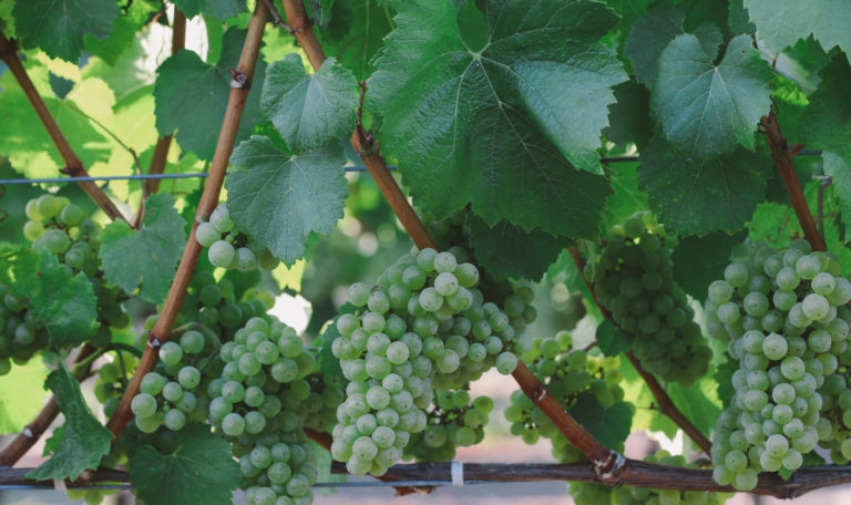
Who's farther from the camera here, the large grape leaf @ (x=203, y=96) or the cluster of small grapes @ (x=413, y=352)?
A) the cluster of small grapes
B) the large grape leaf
B) the large grape leaf

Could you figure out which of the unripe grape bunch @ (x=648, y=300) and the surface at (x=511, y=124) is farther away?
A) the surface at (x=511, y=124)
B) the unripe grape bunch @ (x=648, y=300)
B) the unripe grape bunch @ (x=648, y=300)

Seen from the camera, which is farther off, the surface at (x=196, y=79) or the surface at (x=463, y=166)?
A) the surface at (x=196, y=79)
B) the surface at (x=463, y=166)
A) the surface at (x=196, y=79)

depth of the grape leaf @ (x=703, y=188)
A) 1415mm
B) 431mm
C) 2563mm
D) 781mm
D) 781mm

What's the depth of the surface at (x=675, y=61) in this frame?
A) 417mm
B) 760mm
B) 760mm

